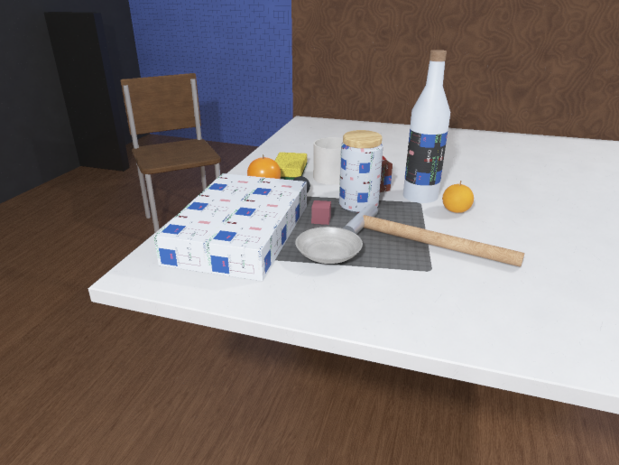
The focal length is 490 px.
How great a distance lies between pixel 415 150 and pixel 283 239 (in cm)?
34.4

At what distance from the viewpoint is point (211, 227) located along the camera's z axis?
822 mm

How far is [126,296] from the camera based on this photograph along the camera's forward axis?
0.75 metres

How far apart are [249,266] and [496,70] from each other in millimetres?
1052

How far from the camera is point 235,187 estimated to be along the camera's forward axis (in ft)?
3.20

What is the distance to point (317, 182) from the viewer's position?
1149 millimetres

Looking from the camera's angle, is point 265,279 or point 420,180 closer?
point 265,279

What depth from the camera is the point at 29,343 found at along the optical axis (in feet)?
6.66

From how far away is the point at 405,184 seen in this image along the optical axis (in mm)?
1063

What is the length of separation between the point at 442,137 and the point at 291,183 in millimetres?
317

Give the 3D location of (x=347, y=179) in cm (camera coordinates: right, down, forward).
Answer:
(7.6, -10.6, 97.6)

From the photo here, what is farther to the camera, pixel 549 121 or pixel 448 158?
pixel 549 121

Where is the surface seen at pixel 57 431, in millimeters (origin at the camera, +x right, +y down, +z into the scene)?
(-866, 682, 1642)

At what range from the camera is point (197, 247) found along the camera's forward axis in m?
0.79

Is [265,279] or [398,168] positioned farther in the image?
[398,168]

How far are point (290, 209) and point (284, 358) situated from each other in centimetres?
120.4

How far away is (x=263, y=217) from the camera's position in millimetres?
859
